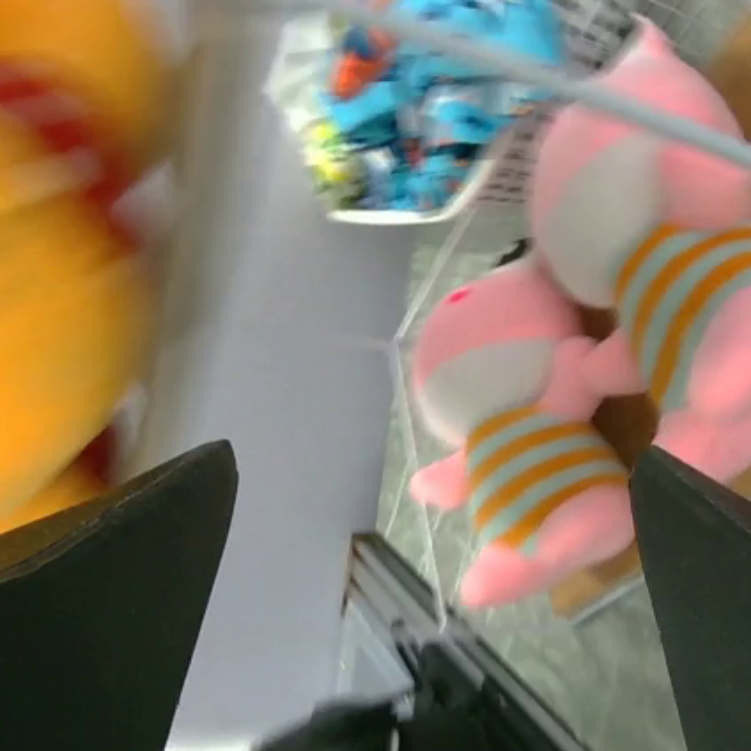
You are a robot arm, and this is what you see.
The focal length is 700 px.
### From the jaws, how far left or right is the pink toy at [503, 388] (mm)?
right: 30

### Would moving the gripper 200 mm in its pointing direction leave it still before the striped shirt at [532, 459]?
No

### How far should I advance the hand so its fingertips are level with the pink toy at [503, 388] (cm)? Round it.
14

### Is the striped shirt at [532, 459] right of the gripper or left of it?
right

